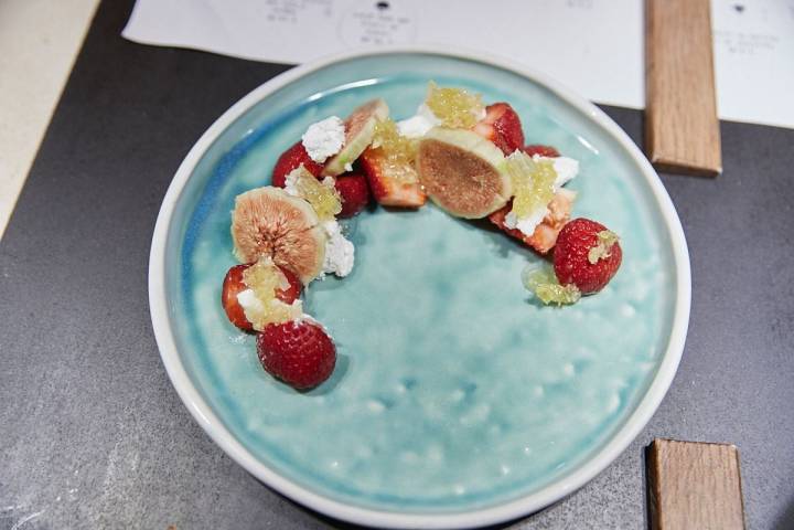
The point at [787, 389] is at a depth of 439 mm.
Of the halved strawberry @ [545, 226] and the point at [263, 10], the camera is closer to the halved strawberry @ [545, 226].
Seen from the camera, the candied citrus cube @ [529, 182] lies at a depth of 423 mm.
